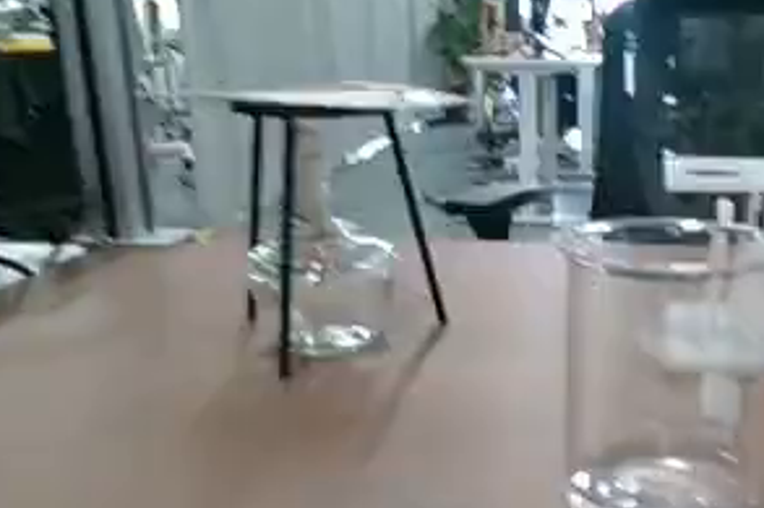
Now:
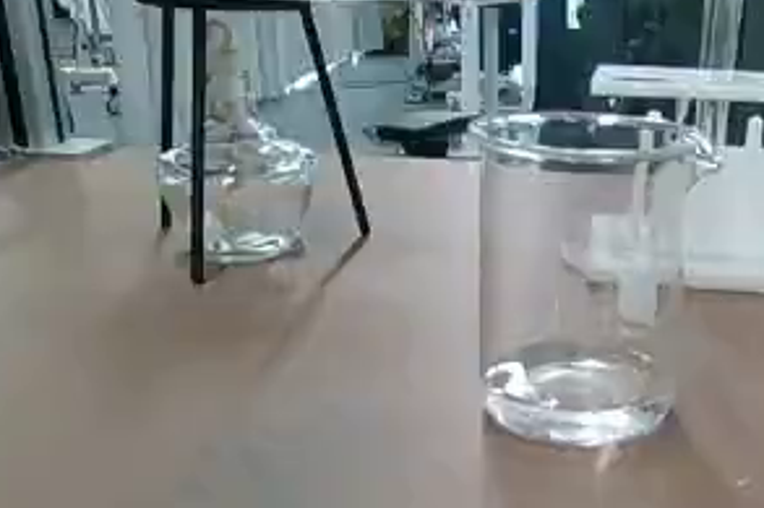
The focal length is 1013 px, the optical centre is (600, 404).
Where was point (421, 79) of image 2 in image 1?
[480, 146]
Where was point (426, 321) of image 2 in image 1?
[506, 415]
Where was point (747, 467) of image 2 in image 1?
out of view
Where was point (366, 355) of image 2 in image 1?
[450, 452]
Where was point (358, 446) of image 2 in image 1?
out of view
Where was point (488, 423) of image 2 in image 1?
out of view
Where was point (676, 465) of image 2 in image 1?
out of view
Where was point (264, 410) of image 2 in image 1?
out of view
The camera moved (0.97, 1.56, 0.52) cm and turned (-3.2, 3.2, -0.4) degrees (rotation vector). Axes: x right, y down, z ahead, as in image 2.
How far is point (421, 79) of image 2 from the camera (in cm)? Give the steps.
In image 1: (480, 146)
Lens distortion: small
Corrected for the turn = (480, 146) rotated by (3.2, -3.2, 0.4) degrees = (422, 81)
Parallax in y = 81 - 79 = 2 px, too small to triangulate
Estimated depth: about 566.8 cm
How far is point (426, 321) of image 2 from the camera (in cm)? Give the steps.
In image 1: (506, 415)
Lens distortion: small
Corrected for the turn = (506, 415) rotated by (3.2, -3.2, 0.4) degrees = (449, 357)
Parallax in y = 357 - 321 = 36 px
Pixels from centre = 357 - 404 = -47 px
Depth = (focal length * move down - pixels from centre * move ahead) / parallax = (1013 * 1.56 - (-47) * 0.52) / 36 = (1580.28 - (-24.44)) / 36 = 1604.72 / 36 = 44.6 cm
